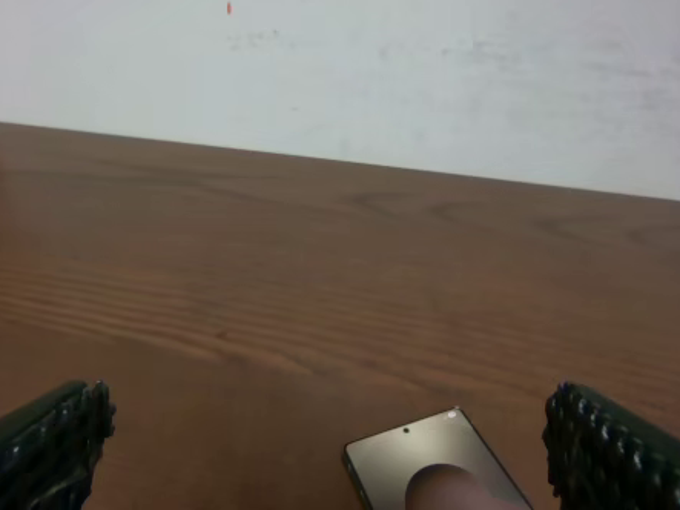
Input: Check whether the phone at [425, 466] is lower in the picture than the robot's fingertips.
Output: Yes.
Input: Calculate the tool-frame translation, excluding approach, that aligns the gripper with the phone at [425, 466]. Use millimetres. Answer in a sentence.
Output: The sideways and vertical offset from the gripper's axis to the phone at [425, 466] is 52 mm right and 154 mm down.
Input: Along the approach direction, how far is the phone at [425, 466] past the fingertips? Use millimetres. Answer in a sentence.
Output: Moving straight along its axis, the tool tip reaches the level of the phone at [425, 466] after 112 mm.
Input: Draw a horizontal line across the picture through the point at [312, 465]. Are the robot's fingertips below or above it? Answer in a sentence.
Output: In the picture, the robot's fingertips are above the point at [312, 465].
